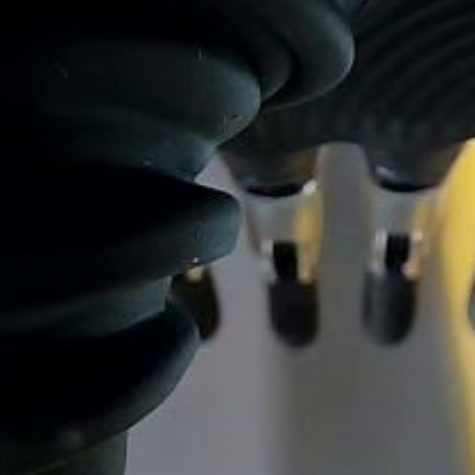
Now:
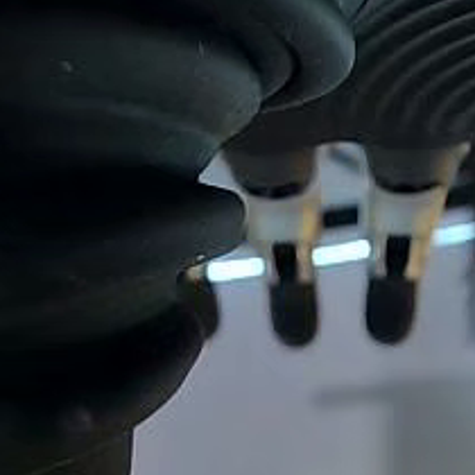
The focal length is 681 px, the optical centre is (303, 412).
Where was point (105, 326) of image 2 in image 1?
on the gripper
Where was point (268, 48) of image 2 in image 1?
on the gripper
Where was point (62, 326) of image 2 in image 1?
on the gripper
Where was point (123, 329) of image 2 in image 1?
on the gripper
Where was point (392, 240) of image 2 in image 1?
on the gripper
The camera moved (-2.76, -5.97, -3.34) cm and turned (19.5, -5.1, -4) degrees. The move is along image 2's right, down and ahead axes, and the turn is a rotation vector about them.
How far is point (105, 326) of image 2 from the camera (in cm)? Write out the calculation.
Same point in image 1: it moves with the camera, so can't triangulate
Estimated depth: about 6.6 cm
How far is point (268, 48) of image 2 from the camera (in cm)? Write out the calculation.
Same point in image 1: it moves with the camera, so can't triangulate
Estimated depth: about 6.2 cm
